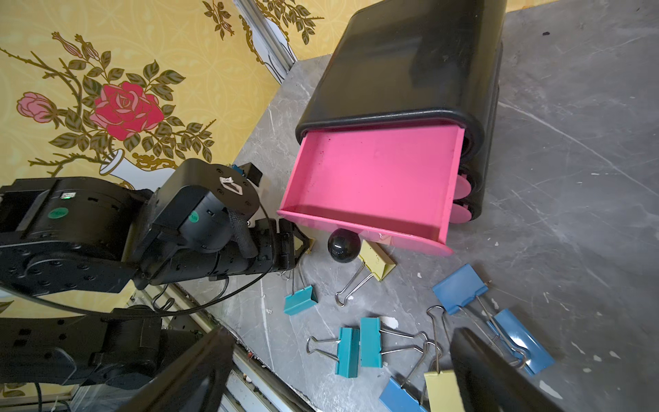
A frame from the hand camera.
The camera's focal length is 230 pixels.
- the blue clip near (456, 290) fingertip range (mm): 221
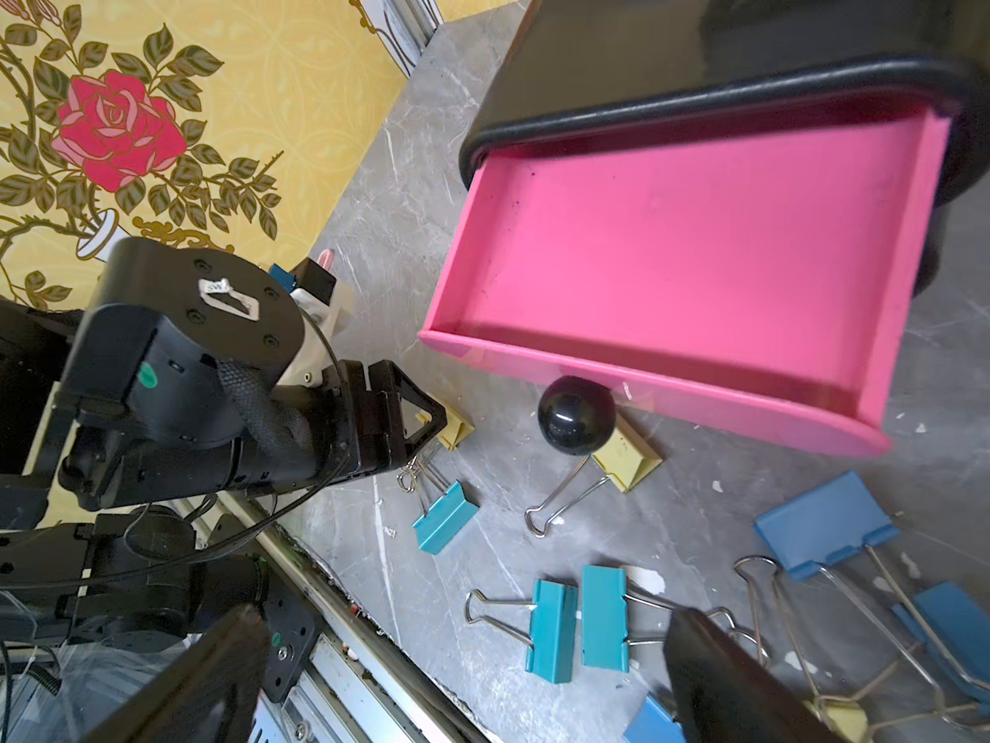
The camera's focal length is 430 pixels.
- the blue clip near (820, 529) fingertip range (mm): 219
